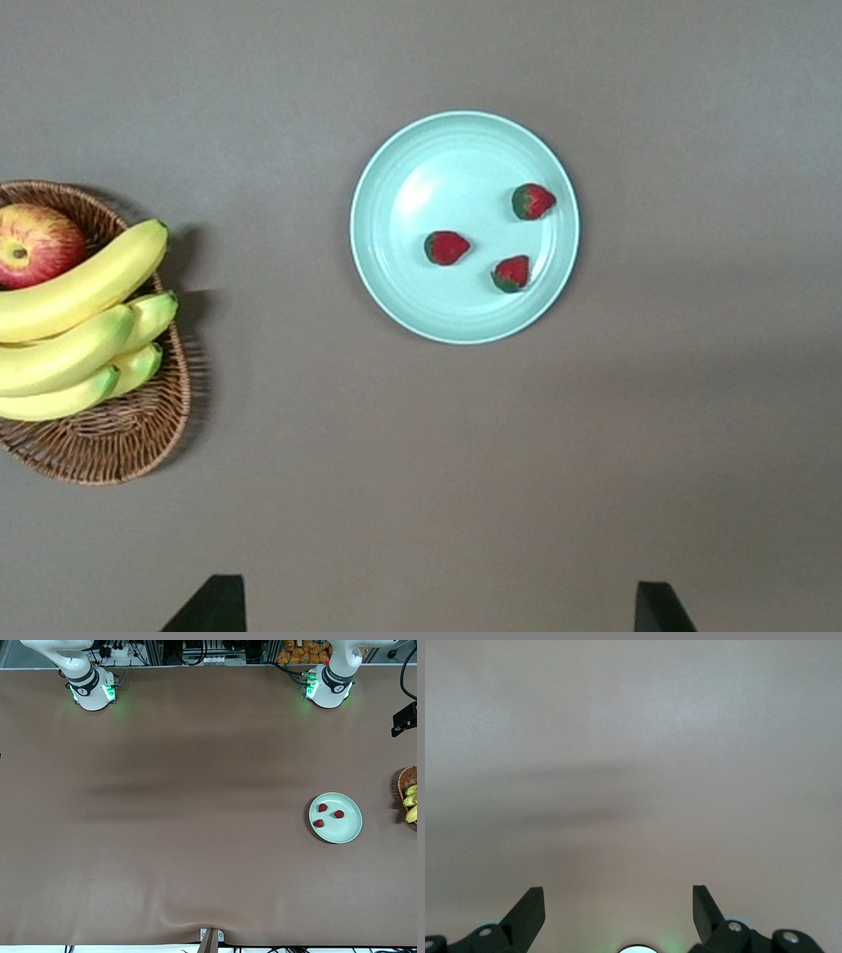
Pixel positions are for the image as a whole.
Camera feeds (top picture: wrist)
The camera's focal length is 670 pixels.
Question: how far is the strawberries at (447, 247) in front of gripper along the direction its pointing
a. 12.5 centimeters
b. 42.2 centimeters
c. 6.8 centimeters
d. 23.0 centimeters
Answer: b.

